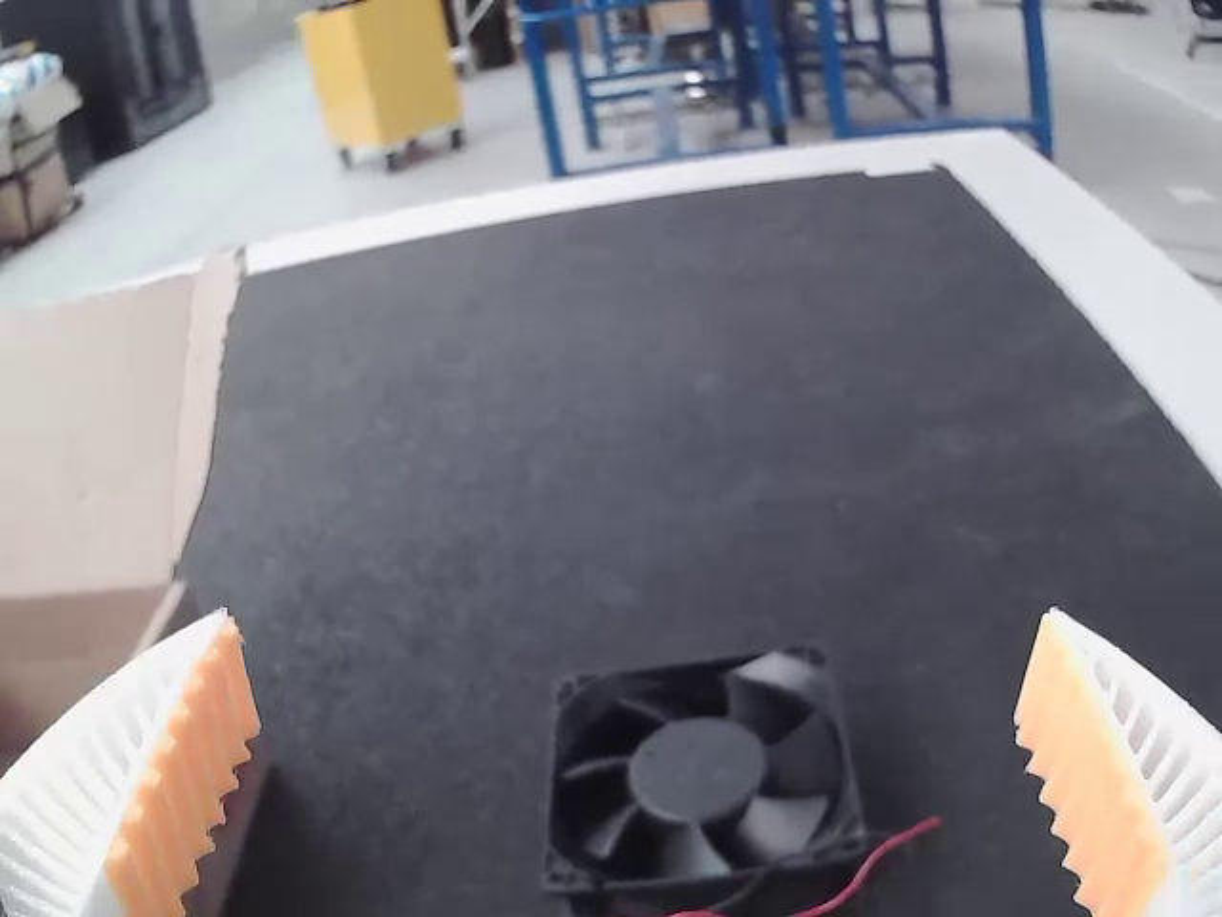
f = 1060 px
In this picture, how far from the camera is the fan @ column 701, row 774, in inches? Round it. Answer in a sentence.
From the viewpoint of this photo, the fan @ column 701, row 774 is 12 in away.
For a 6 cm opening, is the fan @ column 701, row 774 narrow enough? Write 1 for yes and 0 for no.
0
